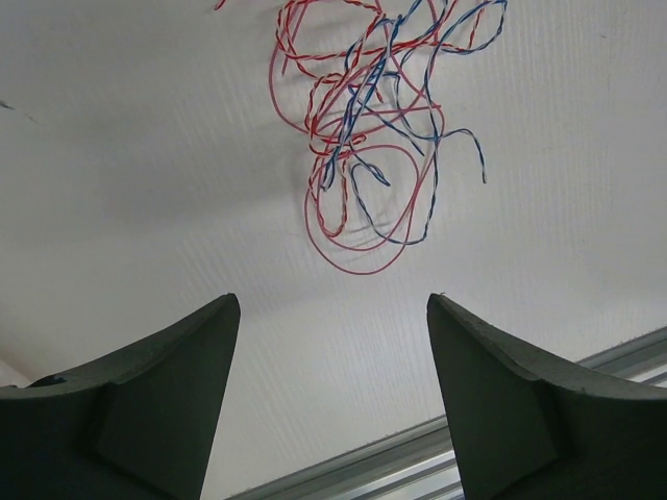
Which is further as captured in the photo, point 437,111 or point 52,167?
point 437,111

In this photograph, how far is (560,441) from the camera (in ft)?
0.200

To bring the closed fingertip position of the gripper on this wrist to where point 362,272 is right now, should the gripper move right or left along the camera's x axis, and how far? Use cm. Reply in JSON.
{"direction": "right", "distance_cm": 2.6}

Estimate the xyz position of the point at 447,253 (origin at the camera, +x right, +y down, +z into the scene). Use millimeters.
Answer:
(77, -5, 248)

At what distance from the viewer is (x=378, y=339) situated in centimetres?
26.3

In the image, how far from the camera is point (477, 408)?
9.7 cm

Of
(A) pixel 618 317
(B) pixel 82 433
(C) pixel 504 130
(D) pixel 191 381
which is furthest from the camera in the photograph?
(A) pixel 618 317

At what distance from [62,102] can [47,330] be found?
0.118 m

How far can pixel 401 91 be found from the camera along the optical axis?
20.4 cm

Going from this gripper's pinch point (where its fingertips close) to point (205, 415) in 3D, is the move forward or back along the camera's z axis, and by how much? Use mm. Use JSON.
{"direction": "back", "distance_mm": 33}

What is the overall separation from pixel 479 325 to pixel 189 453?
0.082 meters

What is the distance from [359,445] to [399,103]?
0.235m

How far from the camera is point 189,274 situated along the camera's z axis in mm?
222

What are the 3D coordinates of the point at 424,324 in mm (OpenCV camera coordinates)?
(68, 41, 266)

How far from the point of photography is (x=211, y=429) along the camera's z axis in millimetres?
121

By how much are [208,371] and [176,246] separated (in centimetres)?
11.3

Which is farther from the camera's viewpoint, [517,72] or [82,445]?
[517,72]

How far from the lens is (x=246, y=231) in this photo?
21.8cm

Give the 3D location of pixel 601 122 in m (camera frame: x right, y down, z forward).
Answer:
(0.164, -0.081, 0.231)

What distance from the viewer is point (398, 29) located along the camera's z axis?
192mm

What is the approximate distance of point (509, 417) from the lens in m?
0.079

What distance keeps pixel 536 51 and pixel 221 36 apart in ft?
0.523

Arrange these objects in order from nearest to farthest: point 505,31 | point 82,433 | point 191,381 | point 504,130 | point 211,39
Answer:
point 82,433, point 191,381, point 211,39, point 505,31, point 504,130

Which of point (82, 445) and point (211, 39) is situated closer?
point (82, 445)

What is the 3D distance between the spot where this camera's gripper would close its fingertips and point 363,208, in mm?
92

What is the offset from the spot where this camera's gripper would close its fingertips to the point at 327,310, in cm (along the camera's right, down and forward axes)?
(0.6, 1.3, 9.8)

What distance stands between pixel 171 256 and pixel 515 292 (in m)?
0.217
